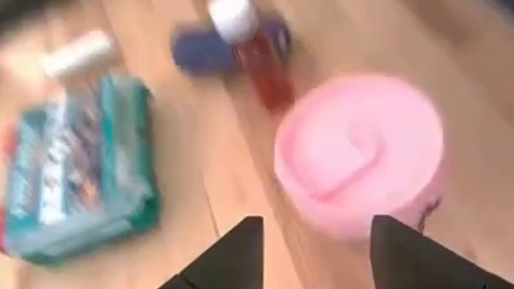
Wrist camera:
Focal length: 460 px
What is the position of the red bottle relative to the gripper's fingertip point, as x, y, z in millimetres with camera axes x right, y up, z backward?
[-37, 115, -200]
